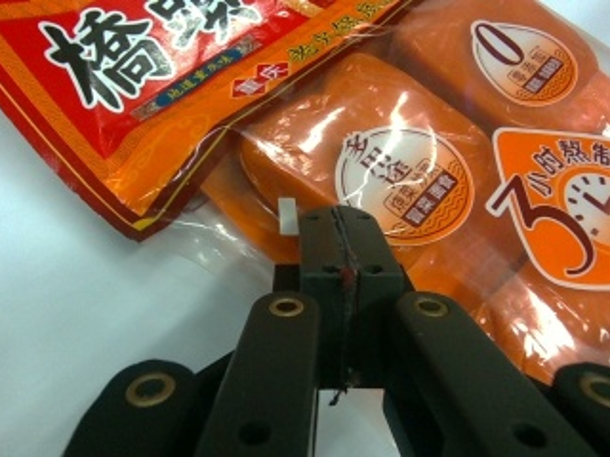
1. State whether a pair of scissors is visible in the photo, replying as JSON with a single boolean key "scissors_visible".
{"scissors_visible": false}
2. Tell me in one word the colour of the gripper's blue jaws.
Black
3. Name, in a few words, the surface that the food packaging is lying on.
a white surface
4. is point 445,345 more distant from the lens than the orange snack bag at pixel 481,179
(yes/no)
No
